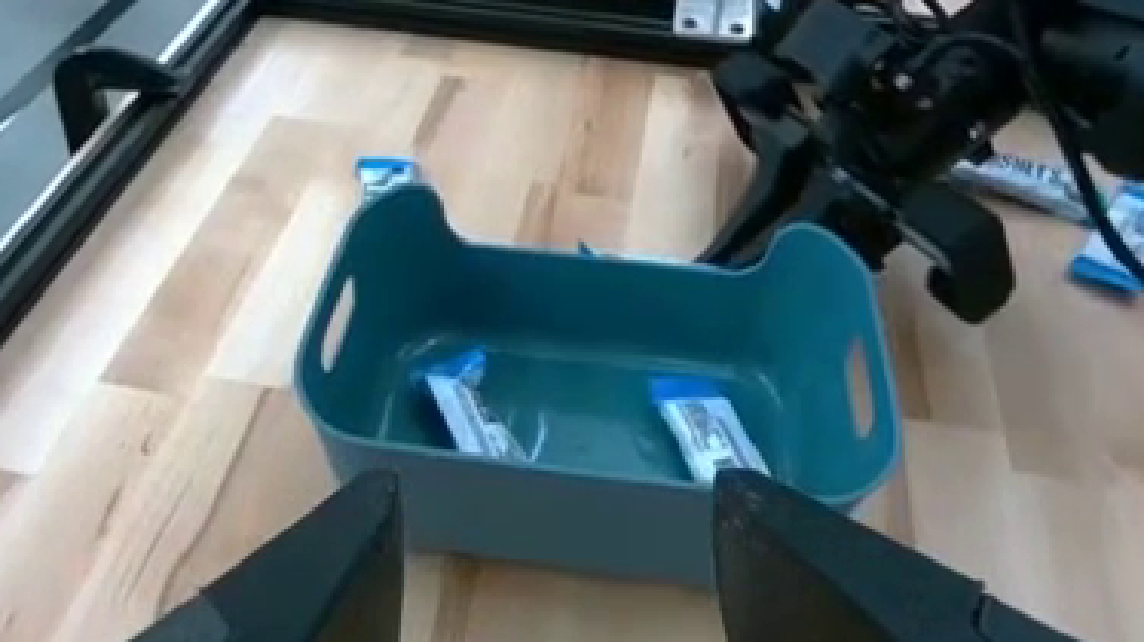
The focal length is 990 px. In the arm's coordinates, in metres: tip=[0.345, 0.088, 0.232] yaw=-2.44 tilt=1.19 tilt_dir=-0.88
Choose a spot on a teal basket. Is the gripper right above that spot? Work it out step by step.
Teal basket: pixel (588, 325)
Where the gripper would land: below the picture
Gap right in the picture ≈ 0.044 m
Gap up in the picture ≈ 0.263 m
Picture right, in the arm's axes = (cos(yaw), sin(yaw)) = (cos(-2.44), sin(-2.44)) = (-0.764, -0.645)
Picture up, in the arm's axes = (-sin(yaw), cos(yaw)) = (0.645, -0.764)
Move = gap right · picture right + gap up · picture up = 0.044 · (-0.764, -0.645) + 0.263 · (0.645, -0.764) = (0.136, -0.229) m
Goal = tip + move = (0.345, 0.088) + (0.136, -0.229) = (0.481, -0.141) m
Length of the move = √(0.136² + (-0.229)²) = 0.266 m
Lined up (within 0.02 m)? 0.266 ≥ 0.02, so no
